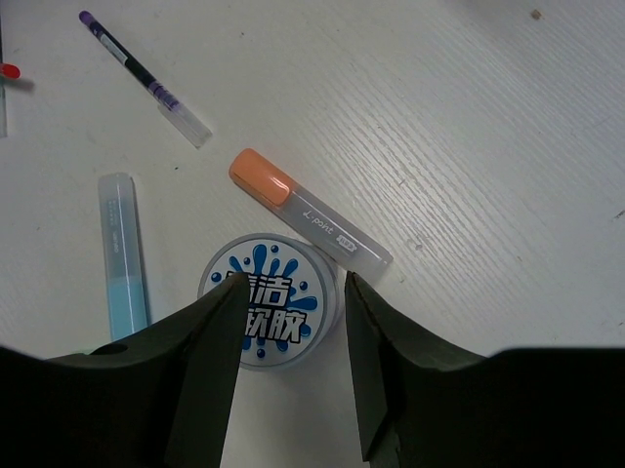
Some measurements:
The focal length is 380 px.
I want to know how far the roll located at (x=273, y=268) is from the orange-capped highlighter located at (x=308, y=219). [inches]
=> around 3 inches
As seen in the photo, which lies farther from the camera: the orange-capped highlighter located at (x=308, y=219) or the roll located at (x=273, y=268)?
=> the orange-capped highlighter
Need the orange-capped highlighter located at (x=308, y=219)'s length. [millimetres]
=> around 117 millimetres
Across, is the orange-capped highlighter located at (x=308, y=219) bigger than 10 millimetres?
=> yes
